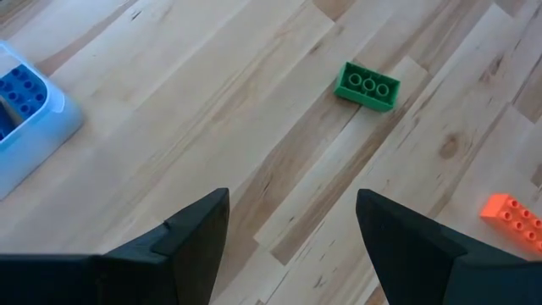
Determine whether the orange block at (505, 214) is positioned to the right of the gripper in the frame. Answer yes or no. yes
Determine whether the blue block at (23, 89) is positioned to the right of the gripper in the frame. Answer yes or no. no
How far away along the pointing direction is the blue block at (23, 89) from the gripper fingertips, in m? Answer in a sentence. The remaining forward travel before the fingers are even with the blue block at (23, 89) is 0.16 m.
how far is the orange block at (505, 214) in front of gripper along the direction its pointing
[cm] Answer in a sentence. Along the gripper's pointing direction, the orange block at (505, 214) lies ahead of the fingertips by 16 cm.
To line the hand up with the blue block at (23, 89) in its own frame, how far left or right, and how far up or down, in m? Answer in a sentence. The alignment correction needed for the blue block at (23, 89) in the tool frame is 0.25 m left and 0.03 m up.
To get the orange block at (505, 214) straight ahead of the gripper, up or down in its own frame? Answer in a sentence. In the gripper's own frame, pointing straight at the orange block at (505, 214) requires the gripper to move down.
